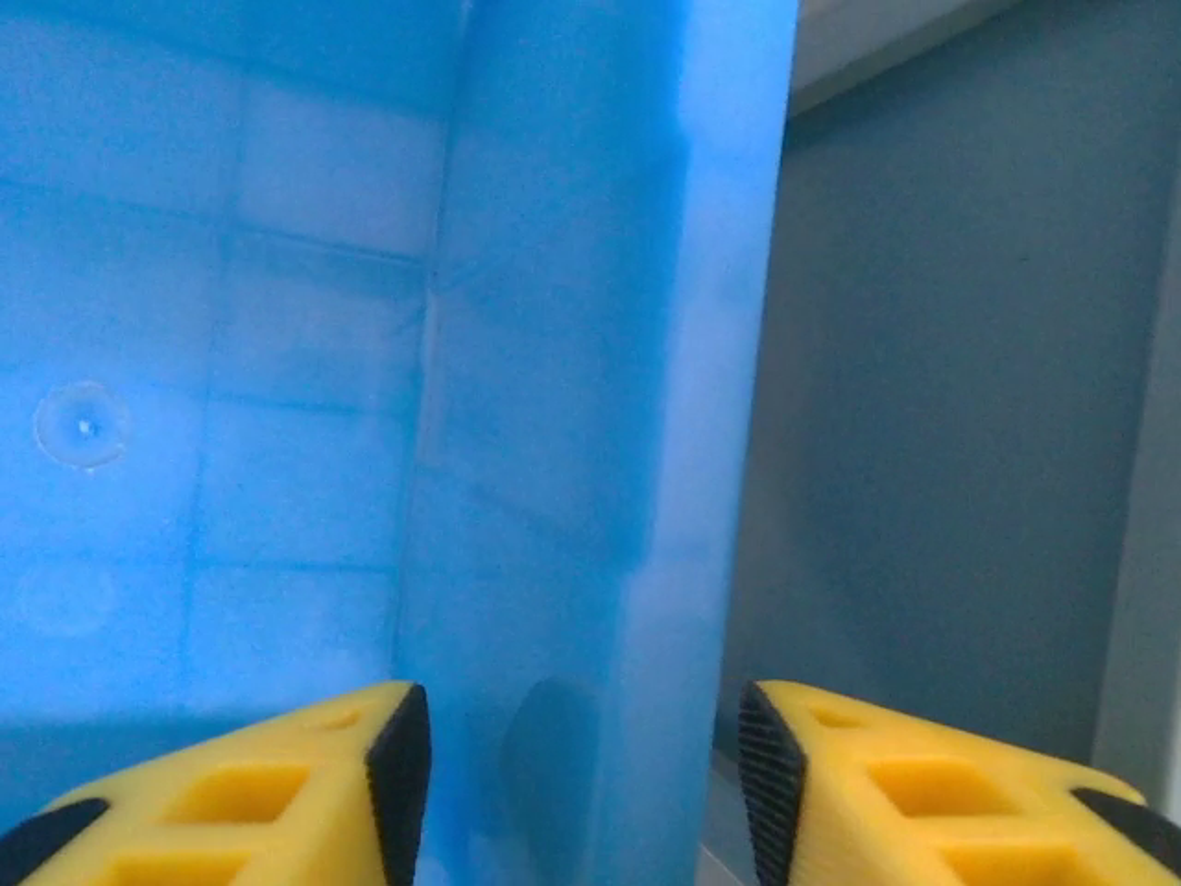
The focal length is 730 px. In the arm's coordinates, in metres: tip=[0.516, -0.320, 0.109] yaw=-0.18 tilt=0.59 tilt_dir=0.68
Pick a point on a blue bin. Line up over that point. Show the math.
Blue bin: at (382, 285)
Where the gripper would land: (586, 719)
Gap right in the image ≈ -0.014 m
Gap up in the image ≈ 0.069 m
Image right, in the arm's axes = (cos(yaw), sin(yaw)) = (cos(-0.18), sin(-0.18)) = (0.984, -0.179)
Image up, in the arm's axes = (-sin(yaw), cos(yaw)) = (0.179, 0.984)
Move = gap right × image right + gap up × image up = -0.014 × (0.984, -0.179) + 0.069 × (0.179, 0.984) = (-0.001, 0.070) m
Goal = tip + move = (0.516, -0.320) + (-0.001, 0.070) = (0.515, -0.250) m
Distance to move = √((-0.001)² + 0.070²) = 0.070 m
Lined up before the move (within 0.02 m)? 0.070 ≥ 0.02, so no
